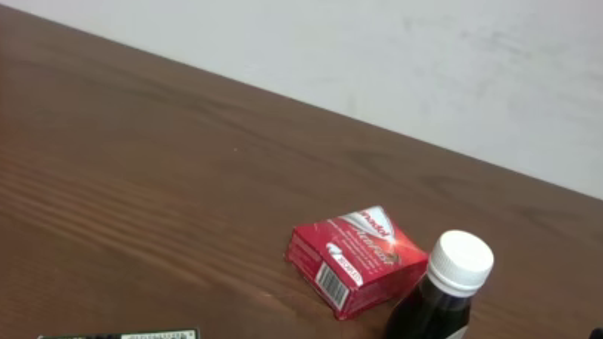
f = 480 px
[request] Left or right: which way does the red box @ 360,261 travel to reach the white cap @ 462,258 in this shot?
[reply] Right.
[request] If the gripper fingers can only open to 16 millimetres, is the white cap @ 462,258 too wide to fit between them?
[reply] Yes.
[request] Compared to the white cap @ 462,258, is the bottle down or up on screen?
[reply] Down.
